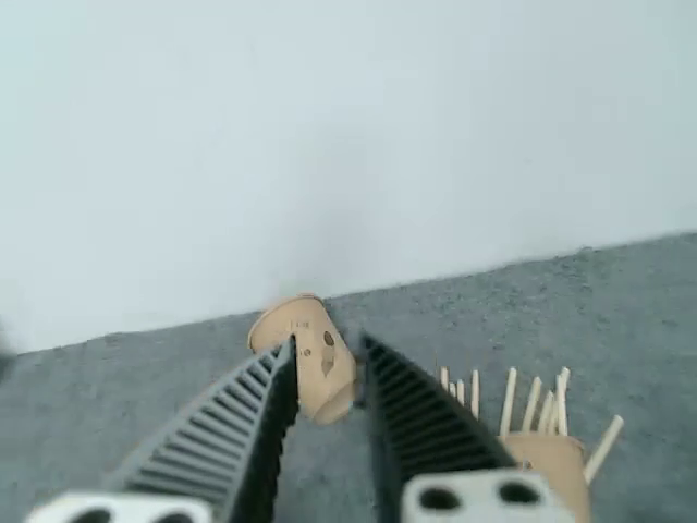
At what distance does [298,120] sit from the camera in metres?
0.401

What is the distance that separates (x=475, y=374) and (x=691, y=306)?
0.245 meters

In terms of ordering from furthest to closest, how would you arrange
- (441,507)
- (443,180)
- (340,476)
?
(443,180) > (340,476) > (441,507)

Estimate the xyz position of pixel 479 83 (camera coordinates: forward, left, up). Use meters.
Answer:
(0.404, -0.116, 0.140)

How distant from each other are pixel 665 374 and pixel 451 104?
0.289 m

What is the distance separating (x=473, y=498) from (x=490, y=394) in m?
0.333

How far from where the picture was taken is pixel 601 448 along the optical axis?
1.184ft

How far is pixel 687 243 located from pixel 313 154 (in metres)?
0.413

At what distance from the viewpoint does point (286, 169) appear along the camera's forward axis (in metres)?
0.431

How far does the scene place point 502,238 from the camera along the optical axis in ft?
1.701

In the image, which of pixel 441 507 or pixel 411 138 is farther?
pixel 411 138

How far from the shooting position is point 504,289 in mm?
453

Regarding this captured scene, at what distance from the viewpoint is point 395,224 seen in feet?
1.594

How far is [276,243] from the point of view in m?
0.476

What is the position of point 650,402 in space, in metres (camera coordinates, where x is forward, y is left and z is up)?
(0.396, -0.251, -0.117)

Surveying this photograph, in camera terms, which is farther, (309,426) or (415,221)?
(415,221)

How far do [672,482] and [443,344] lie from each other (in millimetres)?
187

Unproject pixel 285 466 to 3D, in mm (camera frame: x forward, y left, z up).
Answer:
(328, 34, -139)

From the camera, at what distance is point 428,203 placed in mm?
477

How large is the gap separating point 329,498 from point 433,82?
0.315 metres

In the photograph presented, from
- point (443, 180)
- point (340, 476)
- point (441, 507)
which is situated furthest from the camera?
point (443, 180)

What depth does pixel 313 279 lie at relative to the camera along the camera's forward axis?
1.656 feet

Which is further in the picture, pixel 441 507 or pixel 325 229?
pixel 325 229
